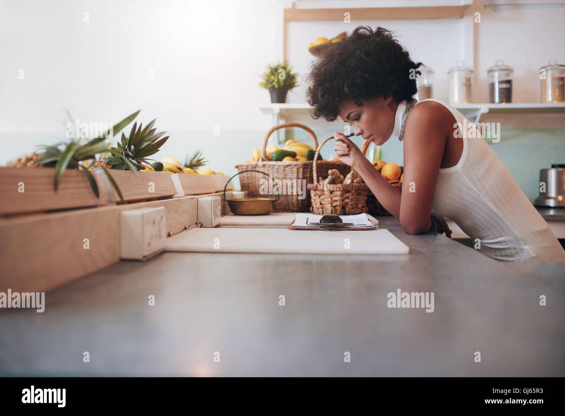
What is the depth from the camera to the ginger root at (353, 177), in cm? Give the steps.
Opposite edges: (343, 182), (363, 181)
Actual size across the line of sight ≈ 7.5 cm
Size in pixels = √((363 - 343)² + (182 - 181)²) = 20 px
Focal length ≈ 350 px
Depth = focal length × actual size / size in pixels = 350 × 7.5 / 20 = 131.2 cm
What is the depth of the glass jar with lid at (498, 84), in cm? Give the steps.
Opposite edges: (500, 60), (500, 103)
Actual size across the line of sight ≈ 23.3 cm
Size in pixels = 103 - 60 = 43 px
Depth = focal length × actual size / size in pixels = 350 × 23.3 / 43 = 189.7 cm
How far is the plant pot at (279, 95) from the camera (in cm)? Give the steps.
Opposite edges: (268, 91), (288, 91)
Actual size across the line of sight ≈ 10.7 cm
Size in pixels = 288 - 268 = 20 px
Depth = focal length × actual size / size in pixels = 350 × 10.7 / 20 = 187.2 cm
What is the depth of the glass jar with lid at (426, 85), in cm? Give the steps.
Opposite edges: (422, 65), (420, 101)
Actual size across the line of sight ≈ 19.3 cm
Size in pixels = √((422 - 420)² + (101 - 65)²) = 36 px
Depth = focal length × actual size / size in pixels = 350 × 19.3 / 36 = 187.6 cm
